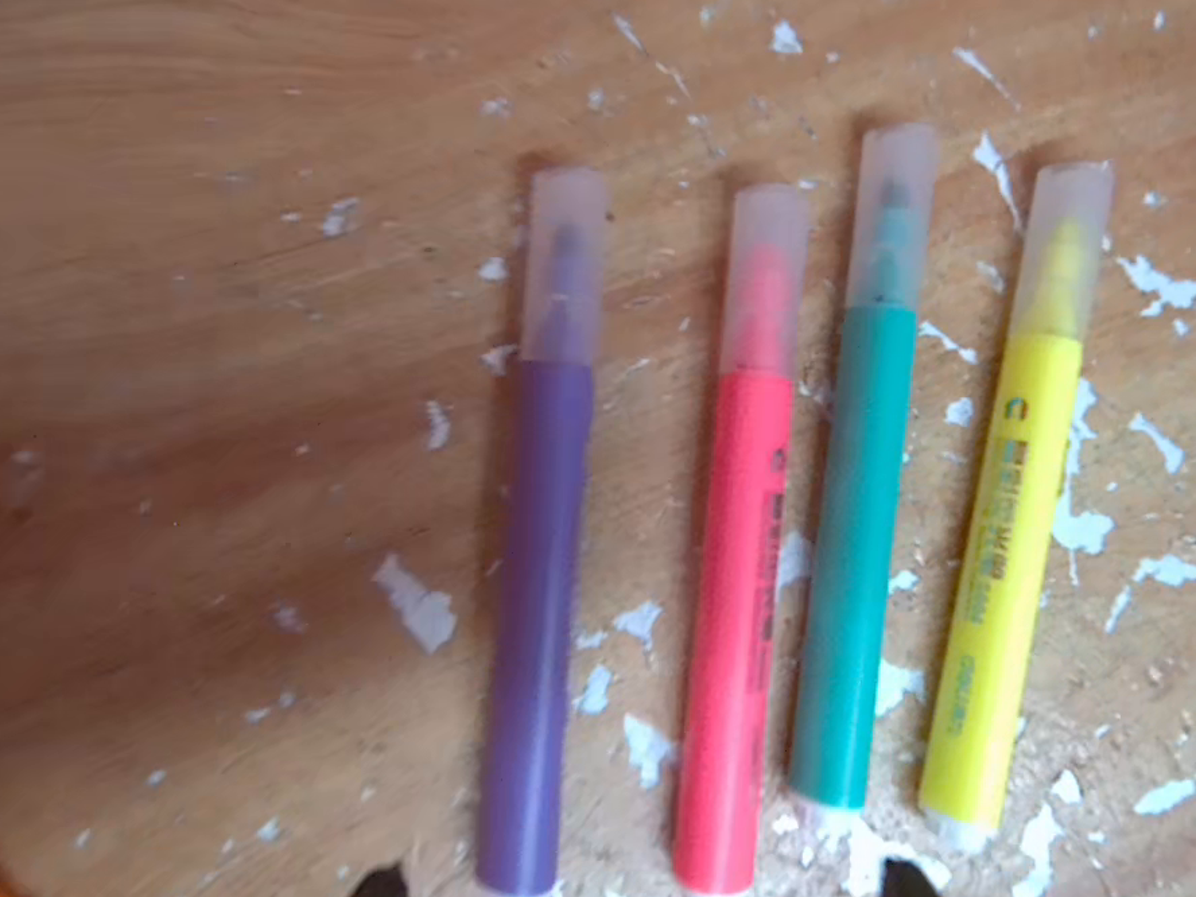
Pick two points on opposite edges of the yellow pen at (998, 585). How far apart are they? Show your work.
Physical span: about 13.3 cm
Opposite edges: (953, 841), (1074, 165)
Span in the image = sqrt((1074 - 953)^2 + (841 - 165)^2) = 687 px
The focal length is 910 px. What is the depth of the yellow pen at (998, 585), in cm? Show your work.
Depth = focal length * physical span / span in the image = 910 * 13.3 / 687 = 17.6 cm
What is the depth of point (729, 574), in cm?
17.9
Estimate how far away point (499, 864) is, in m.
0.168
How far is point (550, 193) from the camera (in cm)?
18.0
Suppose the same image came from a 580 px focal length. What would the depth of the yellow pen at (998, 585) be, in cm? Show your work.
Depth = focal length * physical span / span in the image = 580 * 13.3 / 687 = 11.2 cm
